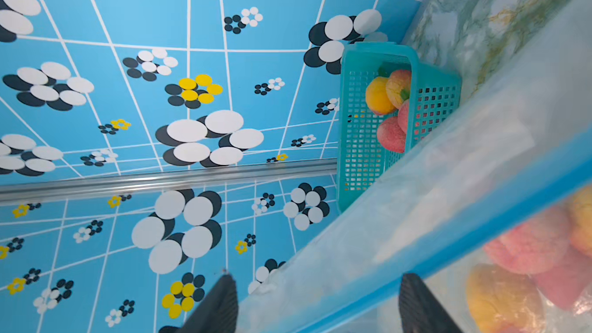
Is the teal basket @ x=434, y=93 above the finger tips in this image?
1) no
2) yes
2
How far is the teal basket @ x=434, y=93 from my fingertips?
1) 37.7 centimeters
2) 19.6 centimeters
1
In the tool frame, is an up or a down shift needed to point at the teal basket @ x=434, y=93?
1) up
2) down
2
